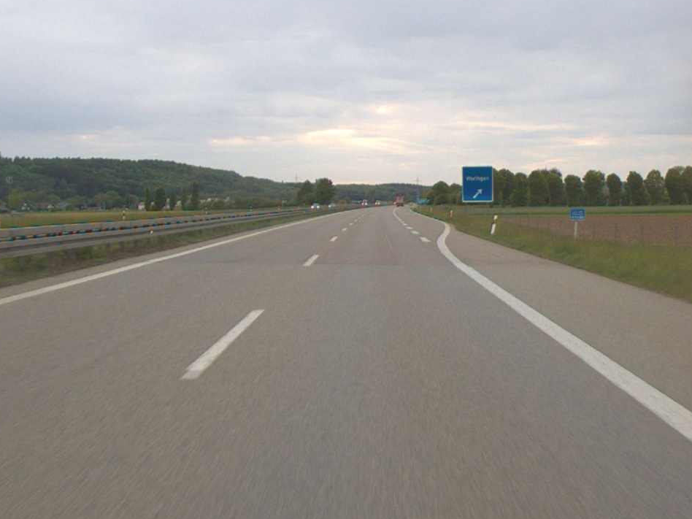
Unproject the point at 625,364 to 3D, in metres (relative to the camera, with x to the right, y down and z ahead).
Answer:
(2.67, 0.96, 11.22)

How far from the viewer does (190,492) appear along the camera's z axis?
6357 mm

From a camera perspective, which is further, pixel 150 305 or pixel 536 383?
pixel 150 305

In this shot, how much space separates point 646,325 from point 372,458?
855 centimetres

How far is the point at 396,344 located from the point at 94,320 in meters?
4.36

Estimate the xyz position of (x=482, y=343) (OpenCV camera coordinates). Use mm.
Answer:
(1502, 877, 12885)

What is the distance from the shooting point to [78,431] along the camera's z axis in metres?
7.94

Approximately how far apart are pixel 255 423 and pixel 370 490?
2.04m

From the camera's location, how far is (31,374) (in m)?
10.5

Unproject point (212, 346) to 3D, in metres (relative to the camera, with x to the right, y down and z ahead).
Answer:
(-1.40, 0.87, 12.58)

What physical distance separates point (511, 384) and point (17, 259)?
57.0 ft

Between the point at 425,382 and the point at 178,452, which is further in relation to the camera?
the point at 425,382

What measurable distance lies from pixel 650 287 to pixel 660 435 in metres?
14.6

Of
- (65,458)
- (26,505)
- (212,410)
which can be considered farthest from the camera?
(212,410)

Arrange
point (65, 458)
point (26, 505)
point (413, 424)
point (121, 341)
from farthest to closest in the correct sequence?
1. point (121, 341)
2. point (413, 424)
3. point (65, 458)
4. point (26, 505)

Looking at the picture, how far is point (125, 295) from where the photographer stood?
19.3m

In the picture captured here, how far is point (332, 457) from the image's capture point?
23.7ft

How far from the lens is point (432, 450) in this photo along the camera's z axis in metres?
7.30

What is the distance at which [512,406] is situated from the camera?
887 cm

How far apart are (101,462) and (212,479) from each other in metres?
0.79

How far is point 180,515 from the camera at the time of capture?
5.79 m

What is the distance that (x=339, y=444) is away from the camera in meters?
7.52

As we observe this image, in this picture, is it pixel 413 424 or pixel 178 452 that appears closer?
pixel 178 452
